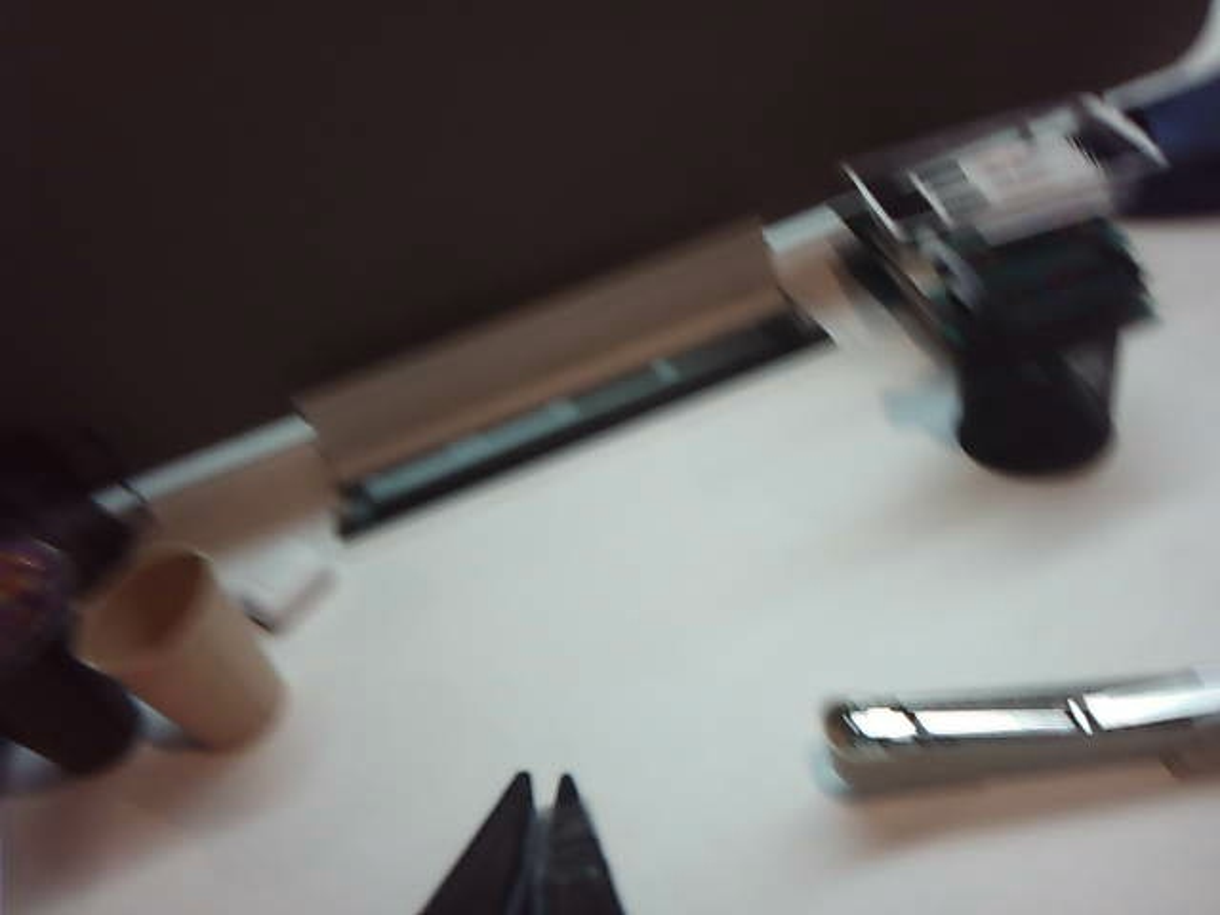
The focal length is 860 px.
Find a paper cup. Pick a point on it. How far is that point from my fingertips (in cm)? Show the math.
Where the fingertips would meet: pixel (541, 806), depth: about 9.5 cm
Paper cup: pixel (201, 671), depth: about 43.2 cm
Forward = object depth - fingertip depth = 43.2 - 9.5 = 33.7 cm
Right of the fingertips: about -20.2 cm
Down from the fingertips: about 6.7 cm
Total distance = sqrt(forward^2 + right^2 + down^2) = sqrt(33.7^2 + (-20.2)^2 + 6.7^2) = 39.9 cm
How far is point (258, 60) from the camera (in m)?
0.51
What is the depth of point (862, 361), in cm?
58.3
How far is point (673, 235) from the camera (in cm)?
66.3
